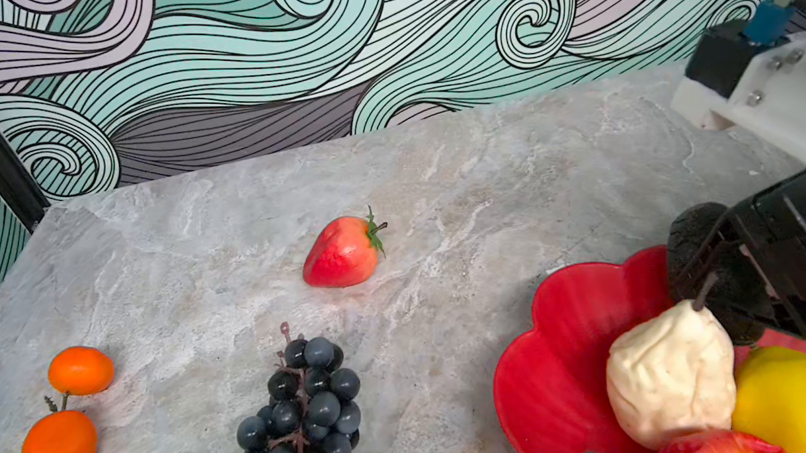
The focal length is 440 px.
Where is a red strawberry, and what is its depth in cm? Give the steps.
Pixel: (341, 255)
Opposite edges: (311, 250), (382, 250)
Size in pixels = 382 - 311 = 71 px
True size ≈ 6.5 cm
Distance from the camera = focal length * true size / size in pixels = 440 * 6.5 / 71 = 40.3 cm
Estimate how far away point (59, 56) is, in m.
0.522
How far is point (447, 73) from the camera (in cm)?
62.0
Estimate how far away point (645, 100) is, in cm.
57.5
